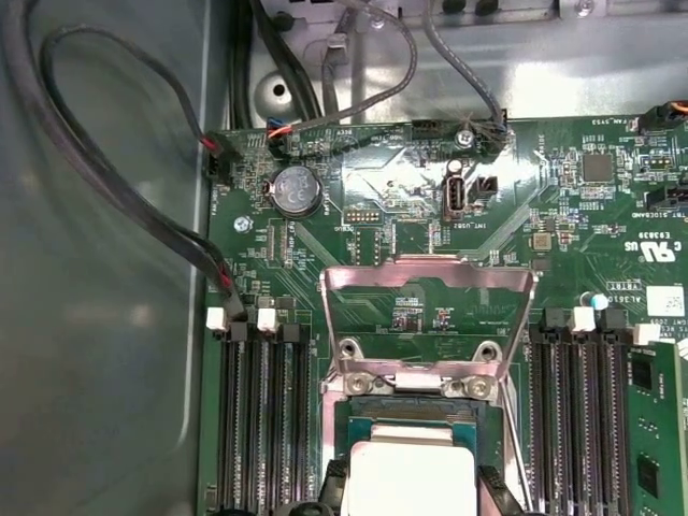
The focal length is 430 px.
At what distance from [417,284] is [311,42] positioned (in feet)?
0.381

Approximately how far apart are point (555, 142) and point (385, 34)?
85 mm

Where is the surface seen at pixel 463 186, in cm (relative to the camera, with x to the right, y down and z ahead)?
(4.8, -3.1, 17.0)

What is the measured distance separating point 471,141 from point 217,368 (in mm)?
138

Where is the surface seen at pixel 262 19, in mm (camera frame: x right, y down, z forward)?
(-37, -111, 192)

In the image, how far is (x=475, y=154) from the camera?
0.563ft

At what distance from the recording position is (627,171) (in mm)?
170

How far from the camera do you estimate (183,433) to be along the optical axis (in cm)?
17.3

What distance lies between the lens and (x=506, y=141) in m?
0.171

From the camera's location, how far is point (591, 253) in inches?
6.69

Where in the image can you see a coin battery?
(296, 190)

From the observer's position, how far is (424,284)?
0.171 metres

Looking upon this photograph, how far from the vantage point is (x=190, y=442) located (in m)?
0.175

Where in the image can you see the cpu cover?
[430,275]

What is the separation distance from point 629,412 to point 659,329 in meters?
0.035

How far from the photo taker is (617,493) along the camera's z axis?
164mm
